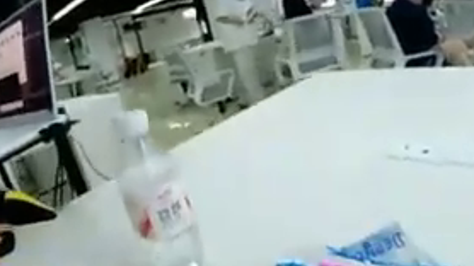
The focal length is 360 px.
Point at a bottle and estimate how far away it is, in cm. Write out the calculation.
Location: (154, 196)
Edge pixels: (127, 208), (184, 189)
Size in the image = √((184 - 127)² + (208 - 189)²) = 60 px
Actual size ≈ 5.4 cm
Distance = focal length · actual size / size in the image = 360 · 5.4 / 60 = 32.4 cm
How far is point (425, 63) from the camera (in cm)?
194.7
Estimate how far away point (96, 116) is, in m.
2.090
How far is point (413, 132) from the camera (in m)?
0.522
